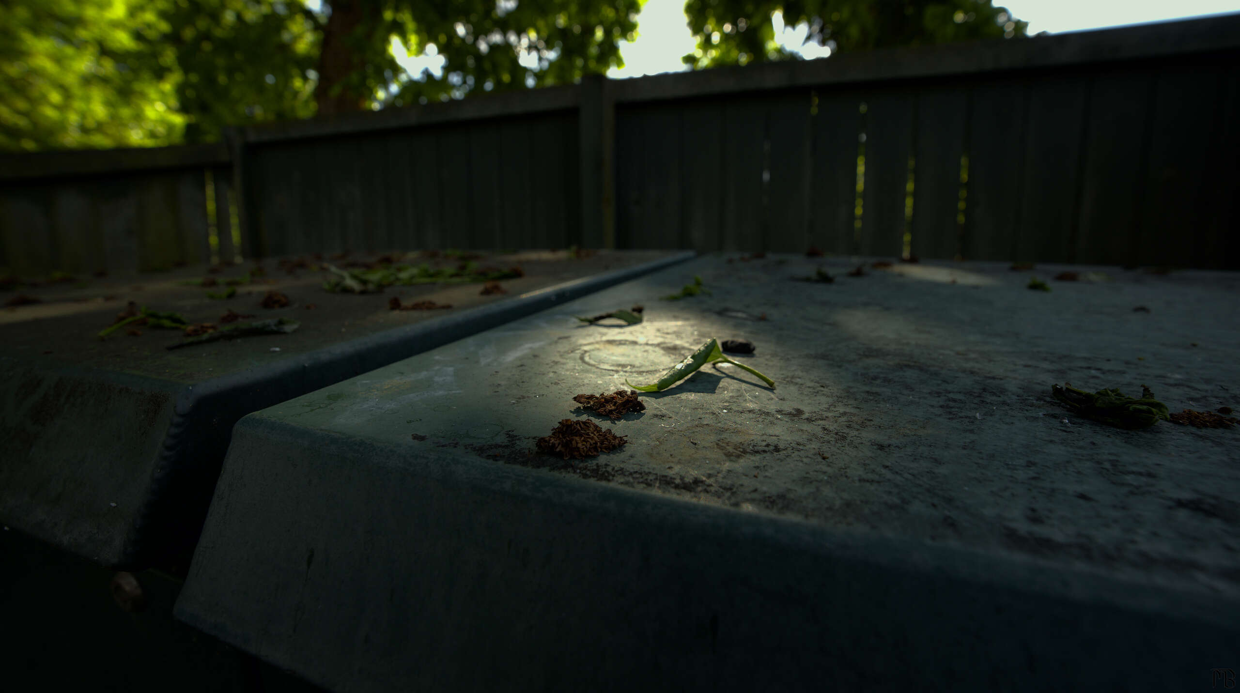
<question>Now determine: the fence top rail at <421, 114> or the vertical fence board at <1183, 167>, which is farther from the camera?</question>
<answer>the fence top rail</answer>
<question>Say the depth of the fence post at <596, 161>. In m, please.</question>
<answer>2.5 m</answer>
